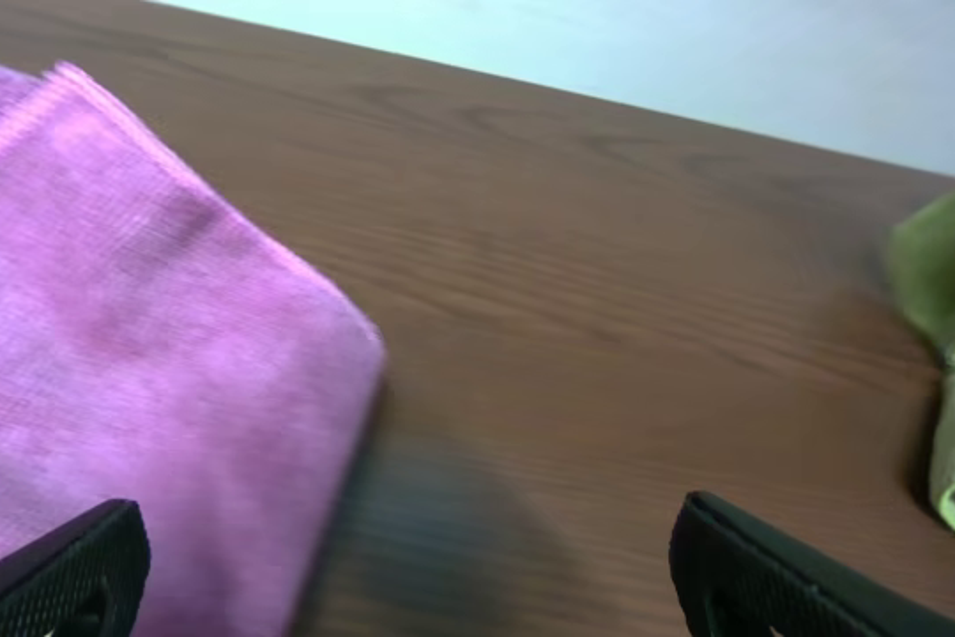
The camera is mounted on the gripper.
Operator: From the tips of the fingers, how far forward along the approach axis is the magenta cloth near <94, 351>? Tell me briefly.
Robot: Approx. 0.066 meters.
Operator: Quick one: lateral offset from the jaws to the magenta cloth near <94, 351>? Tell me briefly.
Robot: Approximately 0.083 meters left.
